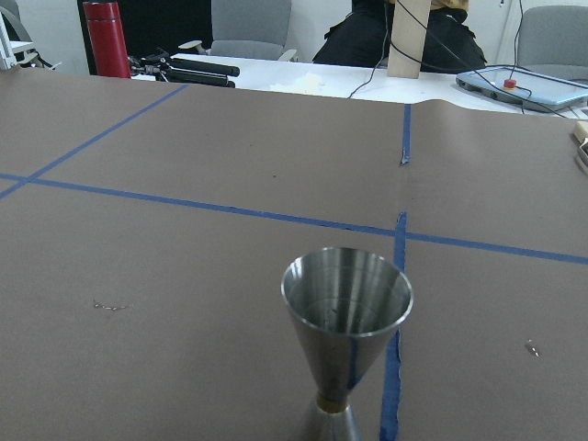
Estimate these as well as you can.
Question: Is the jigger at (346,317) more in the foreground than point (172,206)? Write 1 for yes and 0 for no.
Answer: 1

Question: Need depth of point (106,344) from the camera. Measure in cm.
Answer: ~28 cm

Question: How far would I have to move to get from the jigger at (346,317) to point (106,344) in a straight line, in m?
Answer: ~0.19 m

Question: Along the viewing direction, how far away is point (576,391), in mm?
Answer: ~257 mm

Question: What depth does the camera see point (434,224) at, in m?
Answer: ~0.41 m

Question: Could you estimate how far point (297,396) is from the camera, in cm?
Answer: ~25 cm

